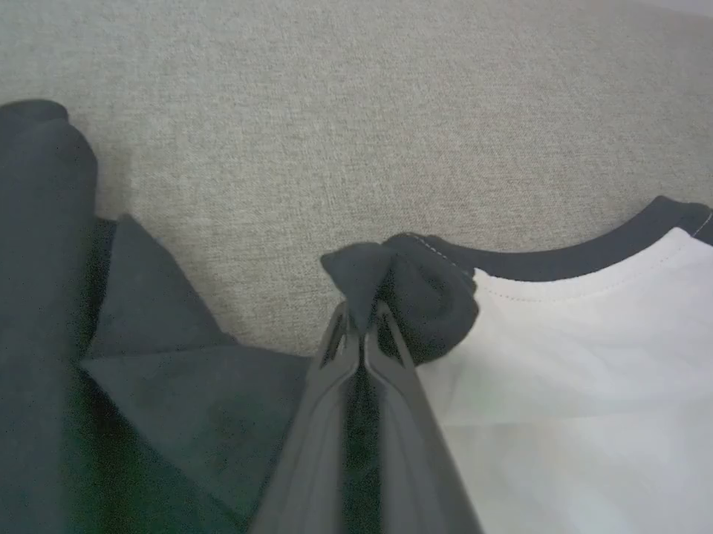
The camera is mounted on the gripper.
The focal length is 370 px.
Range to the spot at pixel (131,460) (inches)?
4.1 in

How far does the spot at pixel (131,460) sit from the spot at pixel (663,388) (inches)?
7.1 in

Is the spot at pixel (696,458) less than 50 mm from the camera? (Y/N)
N

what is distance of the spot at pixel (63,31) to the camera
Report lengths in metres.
0.174 m

